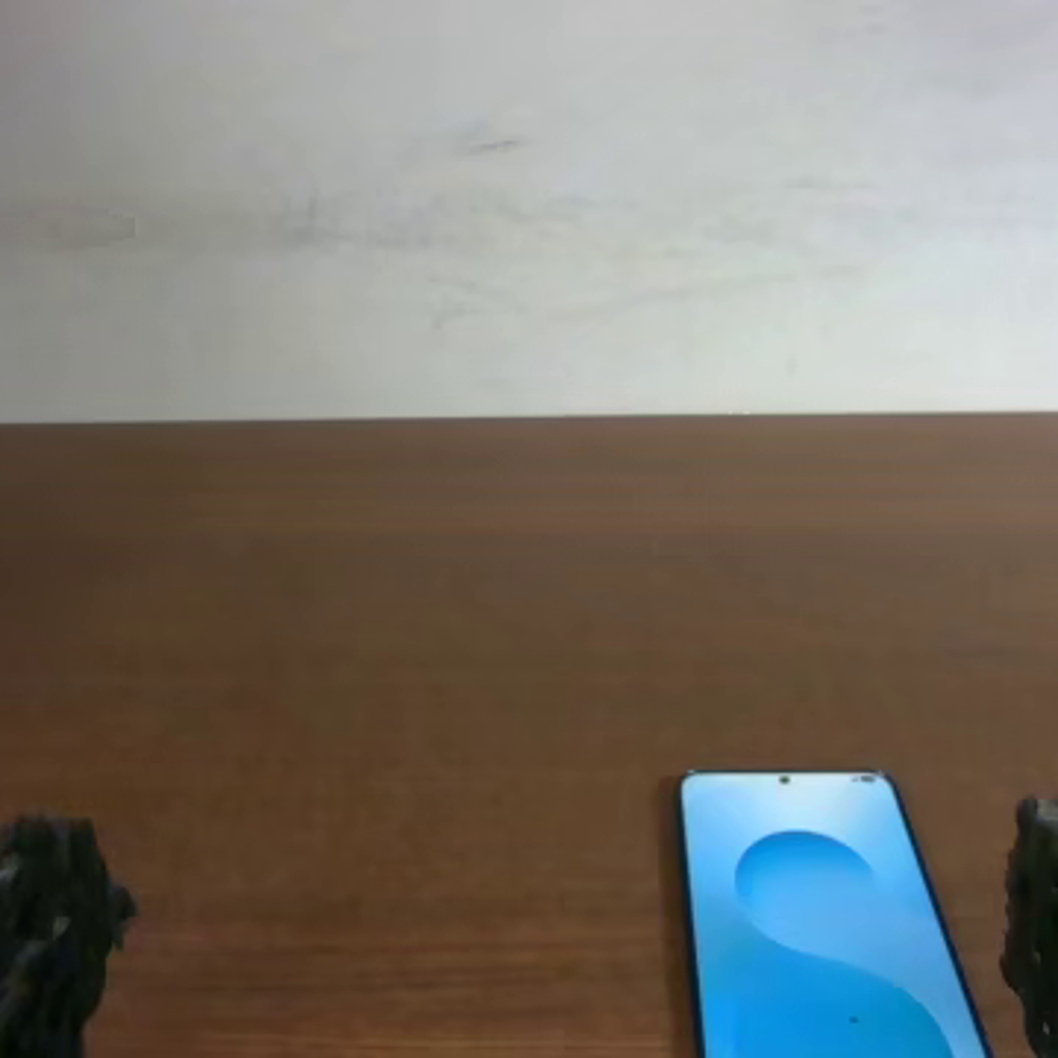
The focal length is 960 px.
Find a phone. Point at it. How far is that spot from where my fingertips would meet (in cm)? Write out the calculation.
Where the fingertips would meet: pixel (557, 867), depth ≈ 9.5 cm
Phone: pixel (830, 974), depth ≈ 26.5 cm
Forward = object depth − fingertip depth = 26.5 − 9.5 = 17.0 cm
Right of the fingertips ≈ 7.4 cm
Down from the fingertips ≈ 9.0 cm
Total distance = √(forward² + right² + down²) = √(17.0² + 7.4² + 9.0²) = 20.6 cm
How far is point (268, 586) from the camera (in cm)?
45.8
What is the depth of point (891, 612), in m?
0.429
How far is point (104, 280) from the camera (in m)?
0.588
